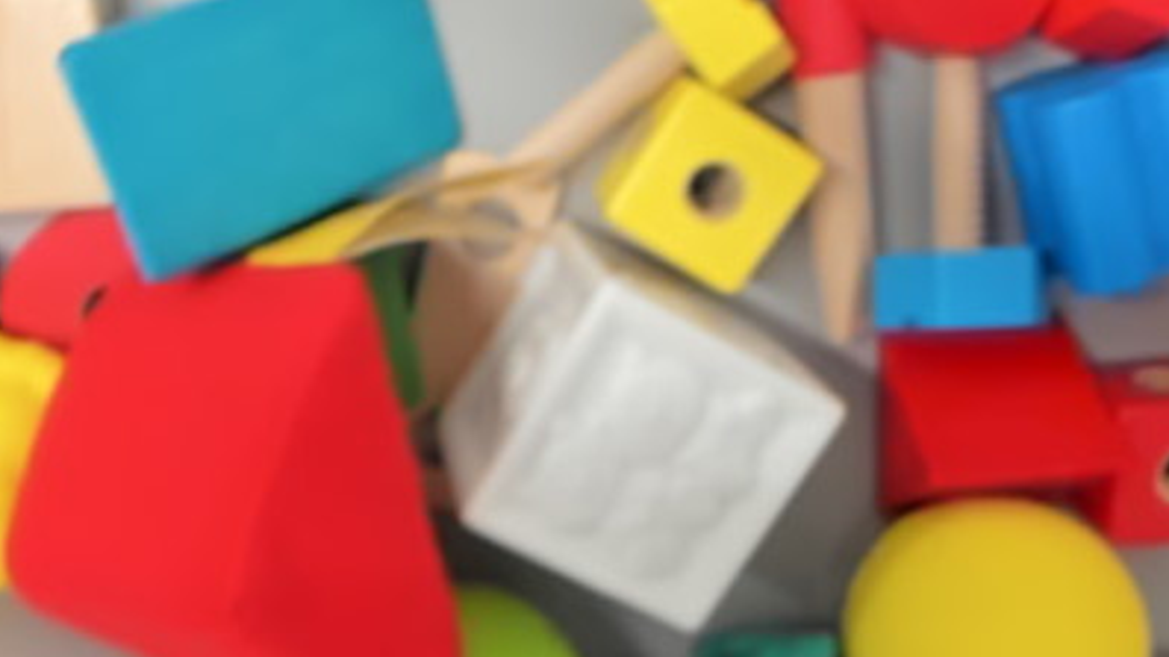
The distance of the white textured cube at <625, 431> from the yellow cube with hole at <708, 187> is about 0.059 metres.
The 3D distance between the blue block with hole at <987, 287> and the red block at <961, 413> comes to 0.029 metres.
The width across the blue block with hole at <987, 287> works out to 0.015 metres.
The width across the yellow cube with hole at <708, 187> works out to 0.034 metres.
